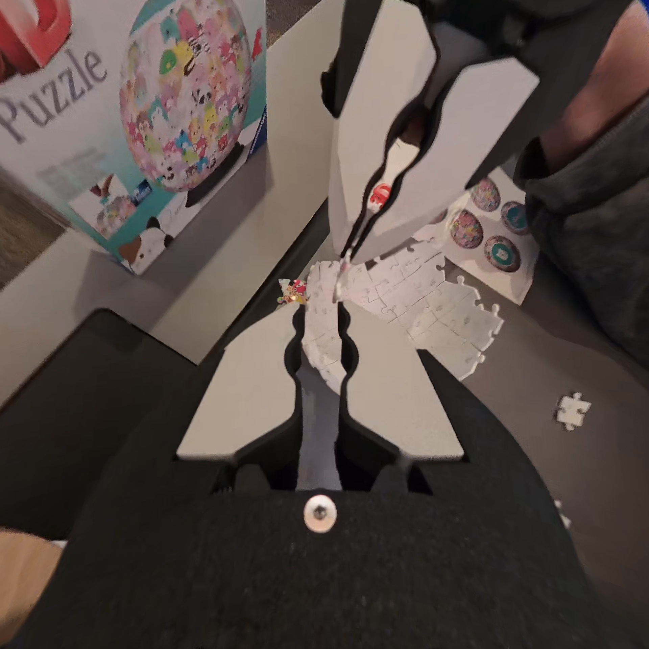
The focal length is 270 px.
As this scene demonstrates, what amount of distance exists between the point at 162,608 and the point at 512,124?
16.2 cm

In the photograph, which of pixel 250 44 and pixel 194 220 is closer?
pixel 250 44

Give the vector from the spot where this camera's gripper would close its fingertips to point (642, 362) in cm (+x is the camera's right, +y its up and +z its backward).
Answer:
(35.1, -5.2, -15.7)

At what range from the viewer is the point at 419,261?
224 mm

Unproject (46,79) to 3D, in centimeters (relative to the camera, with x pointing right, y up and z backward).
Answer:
(-11.4, 10.0, -11.1)

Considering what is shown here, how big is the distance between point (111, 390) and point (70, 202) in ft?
0.444

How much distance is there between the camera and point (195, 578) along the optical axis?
0.136 feet

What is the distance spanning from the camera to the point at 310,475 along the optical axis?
0.220 meters

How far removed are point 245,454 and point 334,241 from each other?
10.3 centimetres

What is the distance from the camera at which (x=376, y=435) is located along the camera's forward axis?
0.066 m

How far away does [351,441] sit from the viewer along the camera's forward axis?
72 millimetres

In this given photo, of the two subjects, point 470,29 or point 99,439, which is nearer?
point 470,29

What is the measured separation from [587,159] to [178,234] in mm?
331

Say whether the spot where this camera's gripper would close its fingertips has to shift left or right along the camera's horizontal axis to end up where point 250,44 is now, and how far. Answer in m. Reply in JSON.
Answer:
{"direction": "left", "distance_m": 0.051}

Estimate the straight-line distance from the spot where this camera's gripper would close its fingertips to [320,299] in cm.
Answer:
4.2

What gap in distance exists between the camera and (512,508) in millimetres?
53

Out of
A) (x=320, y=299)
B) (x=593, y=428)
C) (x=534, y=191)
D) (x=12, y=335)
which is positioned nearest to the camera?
(x=320, y=299)

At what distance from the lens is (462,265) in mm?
292

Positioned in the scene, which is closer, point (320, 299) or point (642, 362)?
point (320, 299)

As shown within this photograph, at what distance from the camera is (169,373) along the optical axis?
0.219 metres

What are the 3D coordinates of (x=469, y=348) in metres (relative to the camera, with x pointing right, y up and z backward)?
(0.103, -0.017, -0.193)

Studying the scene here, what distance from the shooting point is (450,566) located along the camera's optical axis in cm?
4.3

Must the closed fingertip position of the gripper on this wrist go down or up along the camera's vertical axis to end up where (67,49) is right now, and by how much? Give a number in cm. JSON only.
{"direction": "up", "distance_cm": 10.3}

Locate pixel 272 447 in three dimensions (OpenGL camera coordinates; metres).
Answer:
(-0.013, -0.031, -0.068)

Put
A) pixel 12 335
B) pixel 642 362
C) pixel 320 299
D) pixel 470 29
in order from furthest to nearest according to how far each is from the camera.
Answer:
1. pixel 642 362
2. pixel 12 335
3. pixel 320 299
4. pixel 470 29

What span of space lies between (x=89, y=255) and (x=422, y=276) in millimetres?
281

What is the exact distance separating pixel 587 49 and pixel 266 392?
0.157 meters
